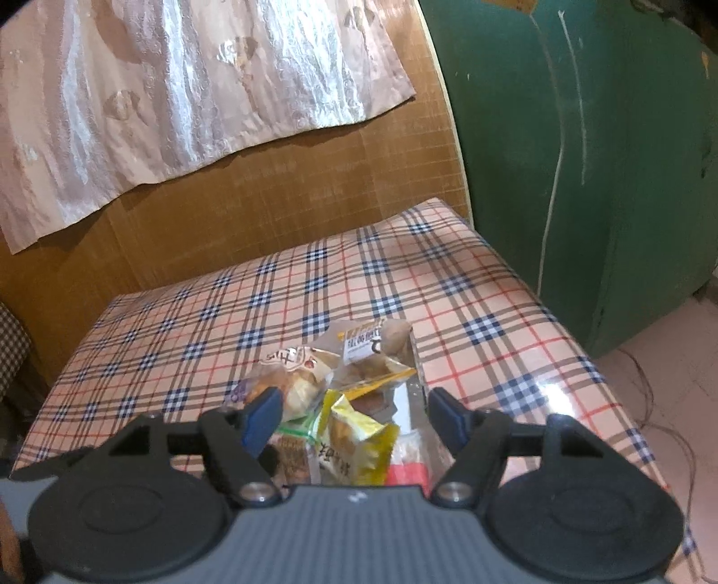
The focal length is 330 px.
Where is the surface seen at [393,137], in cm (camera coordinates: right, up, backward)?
(9.1, 42.1, -71.1)

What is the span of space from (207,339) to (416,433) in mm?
331

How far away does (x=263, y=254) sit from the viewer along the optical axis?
793 mm

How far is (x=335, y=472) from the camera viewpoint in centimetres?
22.5

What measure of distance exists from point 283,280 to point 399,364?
31.9 centimetres

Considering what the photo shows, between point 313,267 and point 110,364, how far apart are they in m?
0.387

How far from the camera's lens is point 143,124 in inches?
22.05

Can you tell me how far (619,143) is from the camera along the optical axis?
0.987 feet

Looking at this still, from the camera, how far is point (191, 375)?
386 millimetres

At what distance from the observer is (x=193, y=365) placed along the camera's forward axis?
40.1cm

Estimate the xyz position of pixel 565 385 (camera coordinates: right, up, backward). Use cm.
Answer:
(17.8, -5.8, -24.1)

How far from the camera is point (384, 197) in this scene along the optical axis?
0.782 metres

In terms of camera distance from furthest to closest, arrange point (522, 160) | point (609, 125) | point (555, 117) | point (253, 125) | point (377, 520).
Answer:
1. point (253, 125)
2. point (522, 160)
3. point (555, 117)
4. point (609, 125)
5. point (377, 520)

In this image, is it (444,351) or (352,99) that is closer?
(444,351)

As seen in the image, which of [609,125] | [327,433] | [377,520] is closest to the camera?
[377,520]

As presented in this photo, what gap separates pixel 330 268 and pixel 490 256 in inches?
9.31

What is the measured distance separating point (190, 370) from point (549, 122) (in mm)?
639

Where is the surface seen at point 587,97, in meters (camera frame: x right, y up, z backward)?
(0.319, 0.301, -0.303)

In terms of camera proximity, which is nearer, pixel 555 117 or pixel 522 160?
pixel 555 117

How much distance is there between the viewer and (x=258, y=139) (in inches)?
25.79

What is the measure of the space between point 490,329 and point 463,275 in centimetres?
10.7

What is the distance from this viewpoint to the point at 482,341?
12.35 inches

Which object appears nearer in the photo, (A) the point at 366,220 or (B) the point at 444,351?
(B) the point at 444,351
